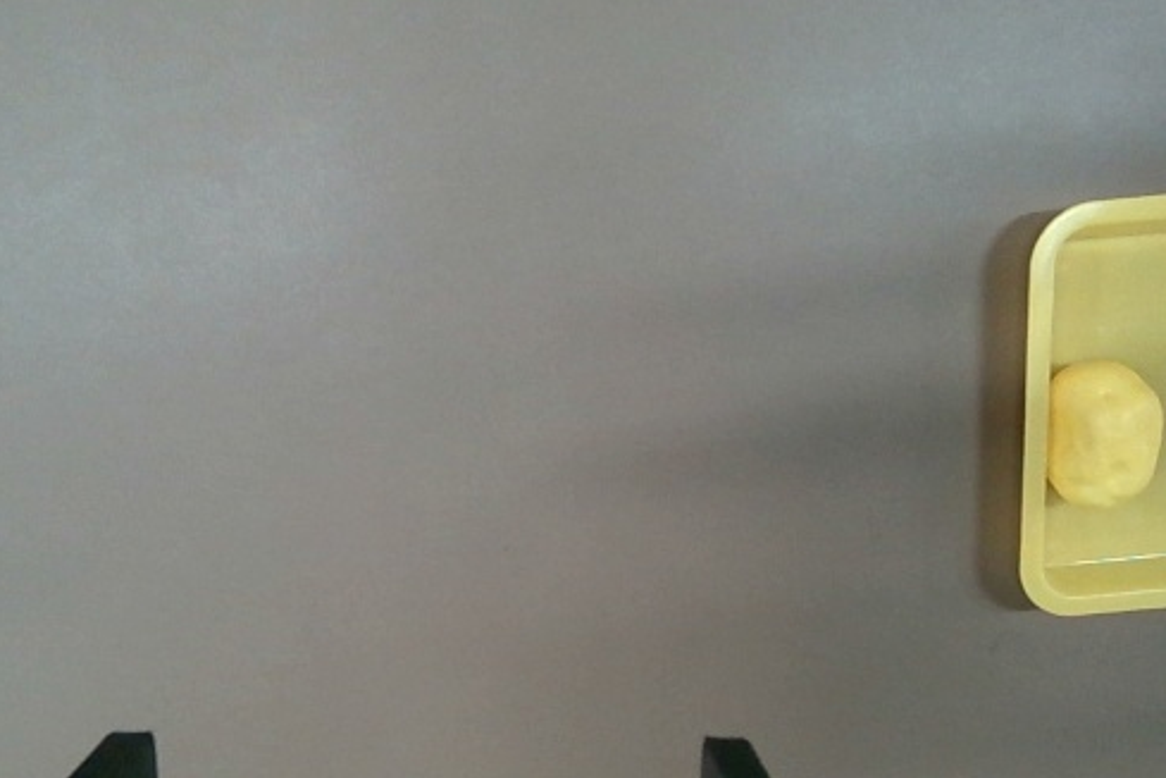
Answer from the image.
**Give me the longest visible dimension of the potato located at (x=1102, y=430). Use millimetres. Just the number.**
90

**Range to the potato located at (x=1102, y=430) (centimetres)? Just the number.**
55.4

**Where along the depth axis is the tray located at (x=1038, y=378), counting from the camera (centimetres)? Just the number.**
56.7

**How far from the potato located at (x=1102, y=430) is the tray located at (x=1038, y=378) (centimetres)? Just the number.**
4.7

